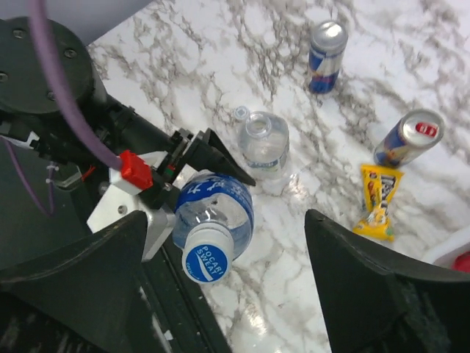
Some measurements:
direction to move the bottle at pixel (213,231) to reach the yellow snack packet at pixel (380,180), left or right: right
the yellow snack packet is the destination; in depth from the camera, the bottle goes farther
